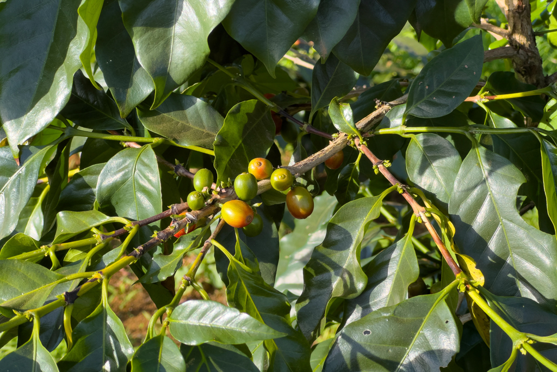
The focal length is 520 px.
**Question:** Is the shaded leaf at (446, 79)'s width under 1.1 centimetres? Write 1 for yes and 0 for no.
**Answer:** 0

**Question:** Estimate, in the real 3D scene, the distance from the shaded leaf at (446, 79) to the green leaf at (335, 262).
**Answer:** Approximately 103 millimetres

